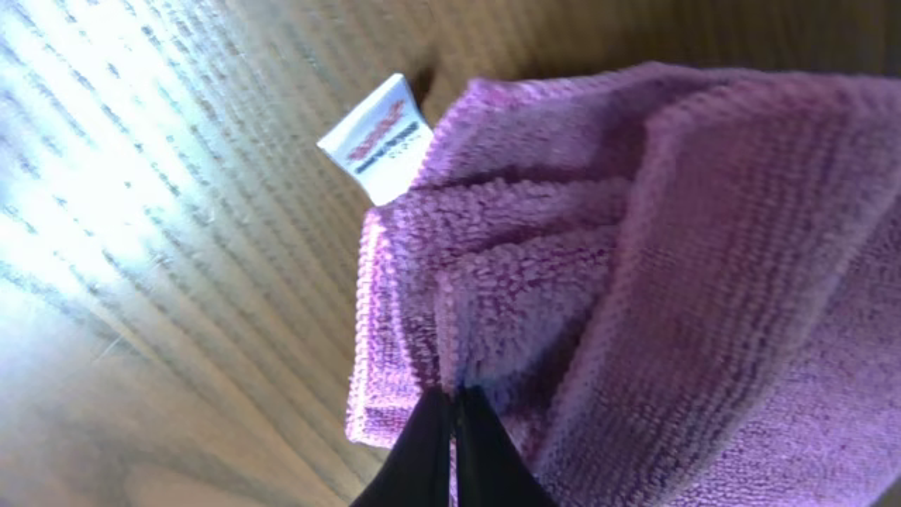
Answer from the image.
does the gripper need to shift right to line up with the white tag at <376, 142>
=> no
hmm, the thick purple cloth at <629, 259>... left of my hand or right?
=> The answer is right.
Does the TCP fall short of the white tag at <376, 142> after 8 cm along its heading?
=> no
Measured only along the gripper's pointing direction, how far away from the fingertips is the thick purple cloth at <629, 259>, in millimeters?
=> That'd be 14 mm.
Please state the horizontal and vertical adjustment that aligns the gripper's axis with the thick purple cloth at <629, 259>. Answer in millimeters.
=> It's 38 mm right and 30 mm up.
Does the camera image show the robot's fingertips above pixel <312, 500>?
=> Yes.
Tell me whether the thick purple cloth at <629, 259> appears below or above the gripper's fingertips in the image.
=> In the image, the thick purple cloth at <629, 259> is above the gripper's fingertips.
